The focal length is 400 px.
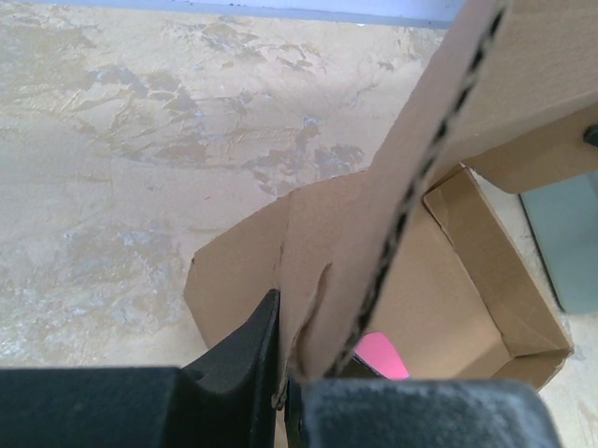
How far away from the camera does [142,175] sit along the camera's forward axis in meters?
0.314

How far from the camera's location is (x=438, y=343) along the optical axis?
0.343m

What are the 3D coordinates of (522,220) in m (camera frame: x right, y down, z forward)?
(0.268, -0.004, 0.469)

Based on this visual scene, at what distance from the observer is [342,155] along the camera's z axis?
0.403m

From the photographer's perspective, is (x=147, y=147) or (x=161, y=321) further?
(x=147, y=147)

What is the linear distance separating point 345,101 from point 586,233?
11.40 inches

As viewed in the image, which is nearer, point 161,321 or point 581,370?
point 161,321

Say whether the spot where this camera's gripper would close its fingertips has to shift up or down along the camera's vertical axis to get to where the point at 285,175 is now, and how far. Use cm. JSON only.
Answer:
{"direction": "up", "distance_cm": 6.9}

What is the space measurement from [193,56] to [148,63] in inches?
1.77

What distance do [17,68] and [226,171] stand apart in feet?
0.569

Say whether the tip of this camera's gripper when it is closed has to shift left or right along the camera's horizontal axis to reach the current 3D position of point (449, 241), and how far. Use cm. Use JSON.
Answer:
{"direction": "right", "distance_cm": 14.7}

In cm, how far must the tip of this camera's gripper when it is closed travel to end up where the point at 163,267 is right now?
17.0

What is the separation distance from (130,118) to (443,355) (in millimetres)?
328

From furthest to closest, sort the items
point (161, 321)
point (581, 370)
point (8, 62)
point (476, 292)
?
point (581, 370) > point (476, 292) > point (8, 62) > point (161, 321)

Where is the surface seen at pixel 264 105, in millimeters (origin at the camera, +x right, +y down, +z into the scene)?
(-33, -114, 391)

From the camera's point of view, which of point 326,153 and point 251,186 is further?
point 326,153

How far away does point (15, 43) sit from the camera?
32.0cm

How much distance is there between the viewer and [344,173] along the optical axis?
1.294 ft

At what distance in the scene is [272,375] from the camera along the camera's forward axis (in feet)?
0.304

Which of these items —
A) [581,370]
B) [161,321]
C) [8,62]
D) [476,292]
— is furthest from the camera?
[581,370]

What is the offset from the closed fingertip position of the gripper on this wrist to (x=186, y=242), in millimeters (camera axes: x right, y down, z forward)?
(-81, -12, 156)

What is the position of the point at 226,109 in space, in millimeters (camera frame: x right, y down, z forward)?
(-66, -105, 371)

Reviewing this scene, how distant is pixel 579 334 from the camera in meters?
0.428

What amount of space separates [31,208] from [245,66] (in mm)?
233

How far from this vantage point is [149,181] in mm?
313

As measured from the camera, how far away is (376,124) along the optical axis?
440mm

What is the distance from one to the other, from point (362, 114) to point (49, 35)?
0.972 feet
